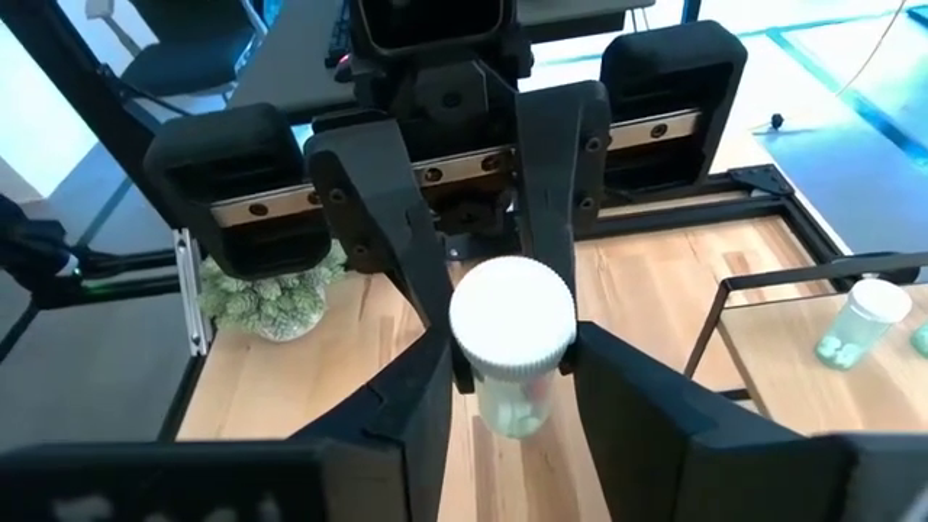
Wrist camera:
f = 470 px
Operator: Assuming identical actual sizes, which would cover fewer pixels: the white cap near (x=514, y=312) or the bottle near (x=877, y=305)?
Robot: the bottle
Operator: To make space for a caption beside the bottle near (x=877, y=305), away from the white cap near (x=514, y=312), should the image be padded on the right or left edge?
Robot: right
Operator: Reading the scene right to left like a line of text, which comes first, the white cap near (x=514, y=312) or the bottle near (x=877, y=305)?
Robot: the bottle
Operator: Would the bottle near (x=877, y=305) need a longer hook than the white cap near (x=514, y=312) to pull it in to the camera?
Robot: yes
